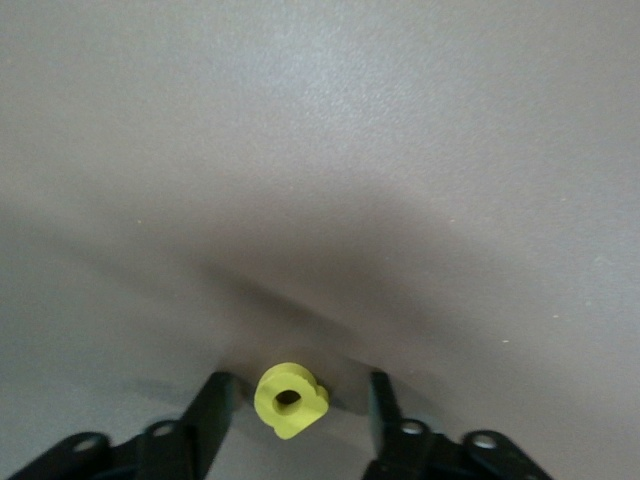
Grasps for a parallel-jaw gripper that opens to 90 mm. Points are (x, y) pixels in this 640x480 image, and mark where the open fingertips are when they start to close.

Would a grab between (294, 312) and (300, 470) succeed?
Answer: Yes

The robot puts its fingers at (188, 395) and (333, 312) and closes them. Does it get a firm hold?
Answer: No

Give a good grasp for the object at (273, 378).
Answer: [[244, 424], [336, 358]]

